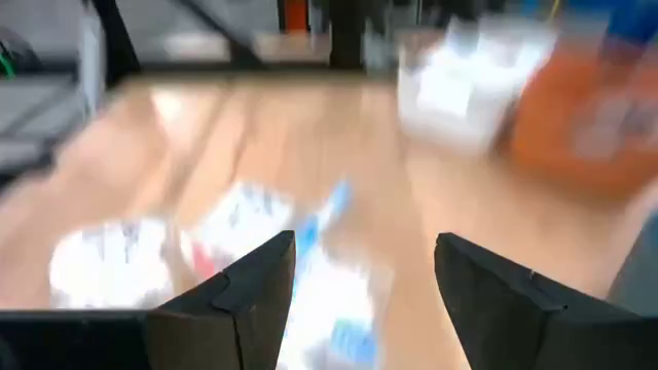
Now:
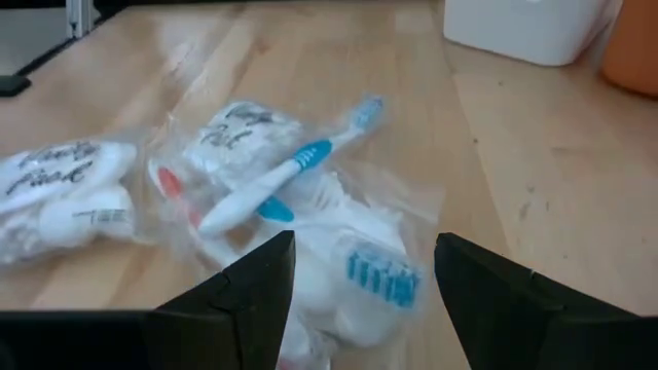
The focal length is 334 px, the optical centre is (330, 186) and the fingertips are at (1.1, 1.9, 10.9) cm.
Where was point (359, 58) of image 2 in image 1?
[332, 143]
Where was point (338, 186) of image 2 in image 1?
[322, 258]
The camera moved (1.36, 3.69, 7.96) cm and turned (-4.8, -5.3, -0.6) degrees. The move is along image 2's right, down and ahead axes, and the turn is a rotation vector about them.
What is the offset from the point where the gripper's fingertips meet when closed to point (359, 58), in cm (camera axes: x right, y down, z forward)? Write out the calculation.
Same point in image 1: (332, 143)
Lens distortion: small
Without the rotation = (332, 143) rotated by (4.8, 5.3, 0.6) degrees = (364, 114)
Disparity in y = 114 - 58 = 56 px
Pixels from centre = 114 - 186 = -72 px
Depth = (focal length × move down - pixels from centre × move ahead) / disparity = (334 × 3.69 - (-72) × 7.96) / 56 = (1232.46 - (-573.12)) / 56 = 1805.58 / 56 = 32.2 cm
Right of the camera = (x - centre x) × depth / focal length = (359 - 330) × 32.2 / 334 = 2.8 cm
Down from the camera = (y - centre y) × depth / focal length = (58 - 186) × 32.2 / 334 = -12.3 cm
From the fingertips = (right, down, depth) - fingertips = (2.8, -12.3, 32.2) - (1.1, 1.9, 10.9) = (1.7, -14.2, 21.3) cm
Between the fingers? no
